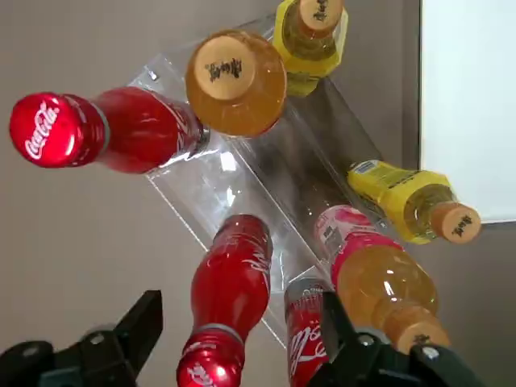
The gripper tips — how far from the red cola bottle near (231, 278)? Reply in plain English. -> Roughly 0.029 m.
